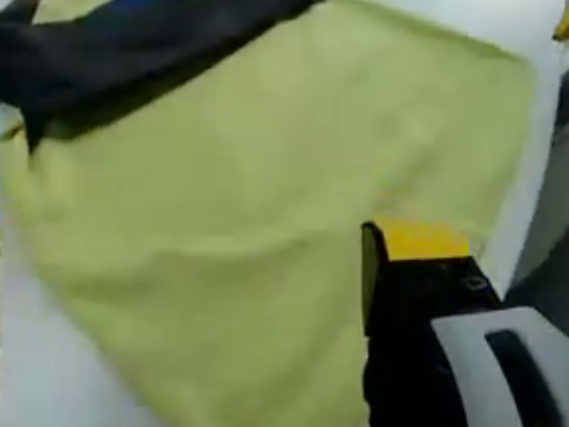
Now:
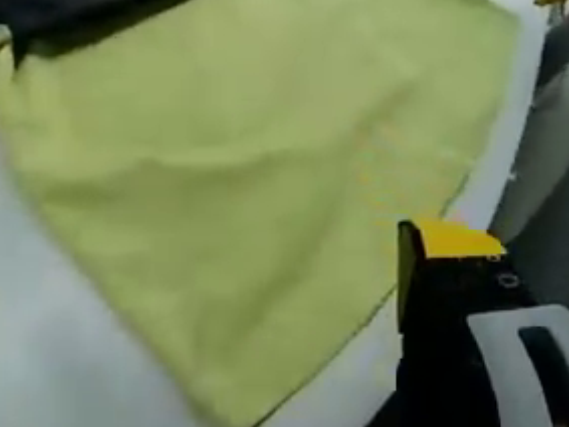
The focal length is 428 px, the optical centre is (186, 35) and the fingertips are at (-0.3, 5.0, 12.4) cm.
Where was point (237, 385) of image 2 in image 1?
out of view
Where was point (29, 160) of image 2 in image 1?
[50, 252]
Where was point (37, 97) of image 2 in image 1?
[54, 184]
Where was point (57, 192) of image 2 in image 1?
[80, 287]
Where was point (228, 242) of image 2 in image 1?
[250, 332]
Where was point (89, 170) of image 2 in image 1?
[110, 261]
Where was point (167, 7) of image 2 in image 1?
[183, 80]
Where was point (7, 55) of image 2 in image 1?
[21, 140]
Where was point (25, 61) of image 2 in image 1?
[40, 145]
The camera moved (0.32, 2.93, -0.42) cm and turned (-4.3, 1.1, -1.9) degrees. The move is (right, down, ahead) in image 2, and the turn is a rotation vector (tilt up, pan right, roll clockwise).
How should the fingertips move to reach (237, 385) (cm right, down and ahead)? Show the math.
In image 1: out of view, so can't triangulate
Depth by eye ≈ 11.7 cm
Right of the camera ≈ 1.8 cm
Down from the camera ≈ 12.8 cm
Offset = (right, down, depth) − fingertips = (1.8, 12.8, 11.7) − (-0.3, 5.0, 12.4) = (2.1, 7.8, -0.7) cm
Between the fingers? no
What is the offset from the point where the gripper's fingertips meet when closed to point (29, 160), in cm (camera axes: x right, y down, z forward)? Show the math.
In image 1: (50, 252)
Lens distortion: too large to triangulate
Depth by eye ≈ 19.1 cm
Right of the camera ≈ -7.6 cm
Down from the camera ≈ 6.0 cm
Offset = (right, down, depth) − fingertips = (-7.6, 6.0, 19.1) − (-0.3, 5.0, 12.4) = (-7.3, 1.0, 6.7) cm
Between the fingers? no
